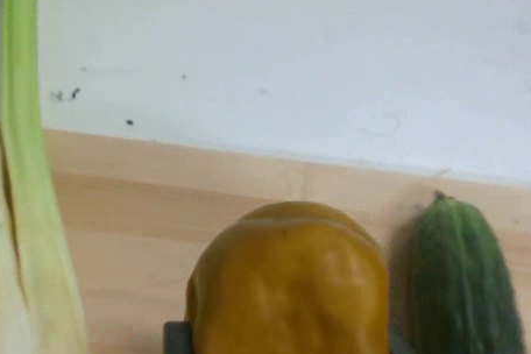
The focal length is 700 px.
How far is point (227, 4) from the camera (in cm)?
33.8
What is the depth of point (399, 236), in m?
0.302
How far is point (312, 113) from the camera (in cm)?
32.3
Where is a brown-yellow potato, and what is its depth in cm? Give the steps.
Position in the image: (291, 328)
Edge pixels: (192, 341), (388, 329)
Size in pixels = sqrt((388 - 192)**2 + (341 - 329)**2) = 196 px
Actual size ~ 4.1 cm
Distance = focal length * actual size / size in pixels = 700 * 4.1 / 196 = 14.6 cm
